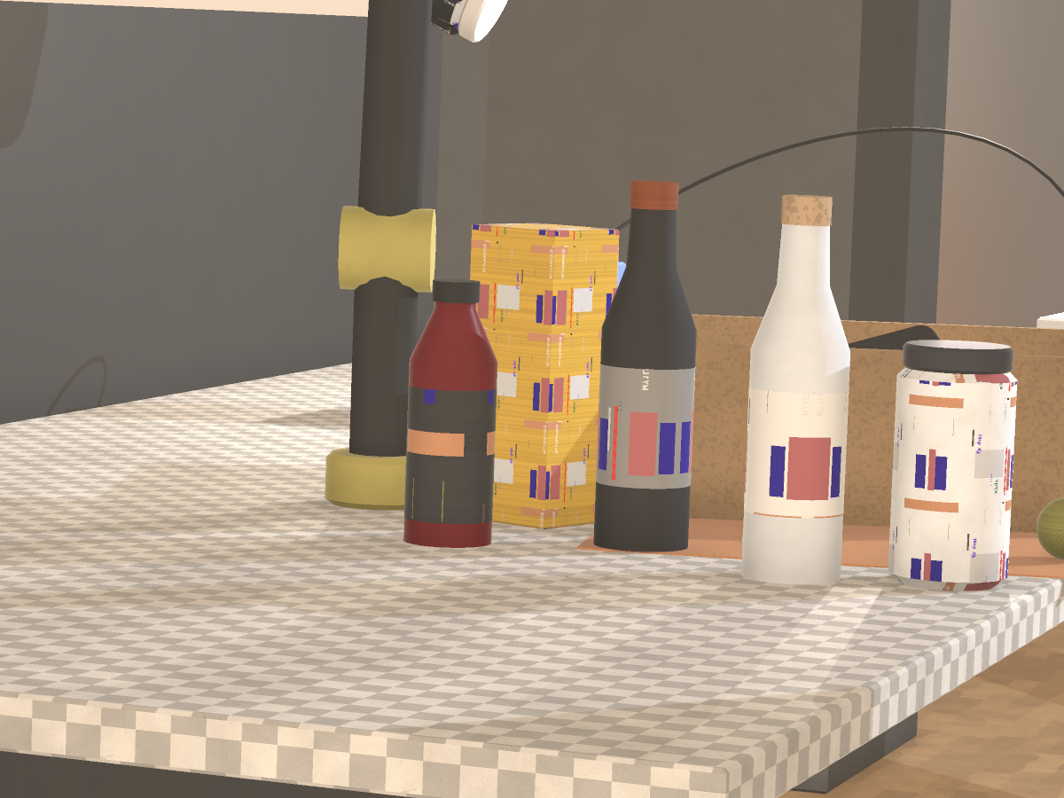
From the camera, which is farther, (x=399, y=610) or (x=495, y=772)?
(x=399, y=610)

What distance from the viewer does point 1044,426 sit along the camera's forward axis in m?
2.50

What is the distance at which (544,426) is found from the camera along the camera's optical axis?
2.44 metres

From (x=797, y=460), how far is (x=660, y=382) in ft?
0.46

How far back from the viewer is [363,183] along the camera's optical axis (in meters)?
2.52

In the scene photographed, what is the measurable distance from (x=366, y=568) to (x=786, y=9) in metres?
2.63

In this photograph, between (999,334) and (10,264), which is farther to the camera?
(10,264)

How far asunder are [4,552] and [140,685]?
0.45 metres

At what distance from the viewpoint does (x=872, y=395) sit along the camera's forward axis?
2.50m

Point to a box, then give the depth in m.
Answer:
(545, 363), 2.434 m

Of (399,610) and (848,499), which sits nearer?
(399,610)

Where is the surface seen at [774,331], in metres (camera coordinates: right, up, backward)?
(0.145, 0.041, -2.232)

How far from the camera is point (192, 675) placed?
1.85 metres

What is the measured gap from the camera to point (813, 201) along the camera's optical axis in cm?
222.8

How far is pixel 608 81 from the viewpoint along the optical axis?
4.85m

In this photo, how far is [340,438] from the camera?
115.75 inches

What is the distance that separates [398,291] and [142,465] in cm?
30.5

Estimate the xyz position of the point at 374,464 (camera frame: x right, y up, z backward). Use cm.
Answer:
(-10.5, -4.4, -250.4)
